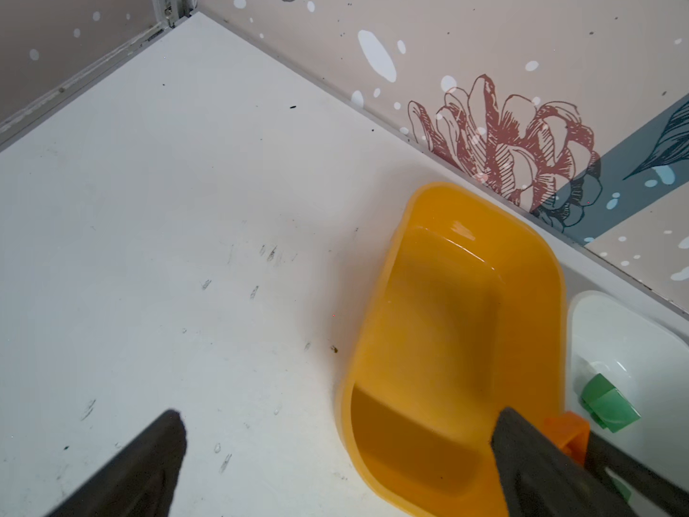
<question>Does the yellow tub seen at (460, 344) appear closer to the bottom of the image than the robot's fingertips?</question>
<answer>no</answer>
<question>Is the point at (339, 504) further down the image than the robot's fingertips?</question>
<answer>yes</answer>
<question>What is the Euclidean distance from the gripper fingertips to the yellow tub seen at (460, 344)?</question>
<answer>around 0.246 metres</answer>
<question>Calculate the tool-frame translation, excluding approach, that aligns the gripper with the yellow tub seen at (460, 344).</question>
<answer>right by 0.120 metres, down by 0.133 metres</answer>
